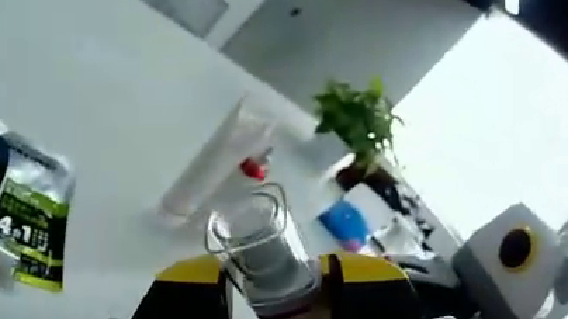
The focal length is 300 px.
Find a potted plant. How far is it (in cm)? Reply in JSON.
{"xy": [362, 118], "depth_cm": 100.7}
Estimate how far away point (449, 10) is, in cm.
231.5
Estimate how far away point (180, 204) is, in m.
0.315
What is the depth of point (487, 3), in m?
2.090
